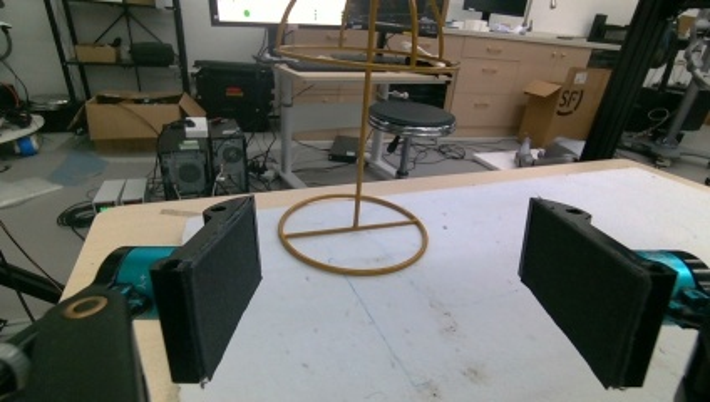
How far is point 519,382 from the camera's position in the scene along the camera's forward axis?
0.242m

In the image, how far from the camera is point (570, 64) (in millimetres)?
3154

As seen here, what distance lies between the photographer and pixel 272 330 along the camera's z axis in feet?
0.868

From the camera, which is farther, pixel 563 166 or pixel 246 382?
pixel 563 166

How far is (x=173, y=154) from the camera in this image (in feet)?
4.506

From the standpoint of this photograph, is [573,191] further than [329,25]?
No

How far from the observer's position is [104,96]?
2315mm

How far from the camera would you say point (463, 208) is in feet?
1.548

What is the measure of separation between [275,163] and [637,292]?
2.177 m

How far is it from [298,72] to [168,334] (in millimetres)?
1479

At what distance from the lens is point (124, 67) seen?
8.778 ft

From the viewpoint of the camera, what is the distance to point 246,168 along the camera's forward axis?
170.6cm

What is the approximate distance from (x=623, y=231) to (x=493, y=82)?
9.448 feet

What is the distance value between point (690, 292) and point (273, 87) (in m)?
2.860

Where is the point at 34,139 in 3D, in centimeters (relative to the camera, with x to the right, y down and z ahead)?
(-194.1, -37.0, 218.1)

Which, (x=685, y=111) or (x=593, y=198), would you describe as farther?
(x=685, y=111)

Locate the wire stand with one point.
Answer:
(355, 240)

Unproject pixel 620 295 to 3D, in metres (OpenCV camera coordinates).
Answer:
(0.049, 0.017, 0.067)
